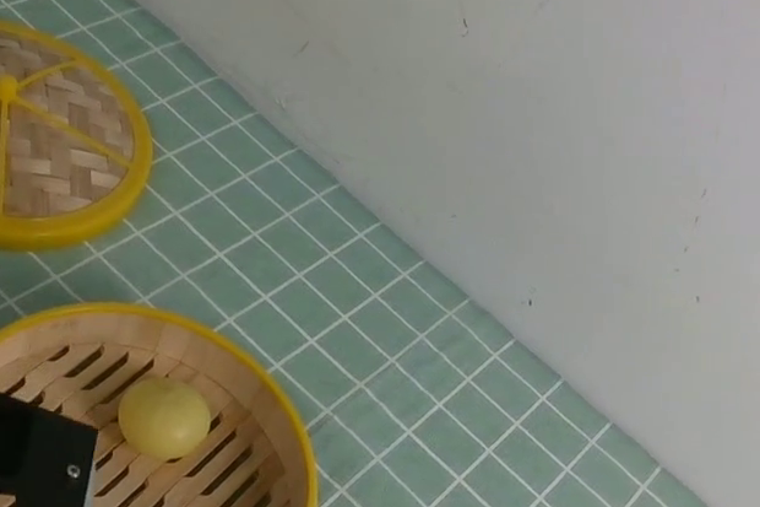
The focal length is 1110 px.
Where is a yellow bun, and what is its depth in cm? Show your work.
Location: (166, 414)
Edge pixels: (132, 386), (193, 447)
Size in pixels = √((193 - 132)² + (447 - 386)²) = 86 px
True size ≈ 5.1 cm
Depth = focal length · true size / size in pixels = 1110 · 5.1 / 86 = 65.8 cm
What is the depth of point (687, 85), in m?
0.706
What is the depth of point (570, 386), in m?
0.882
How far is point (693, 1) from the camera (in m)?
0.677
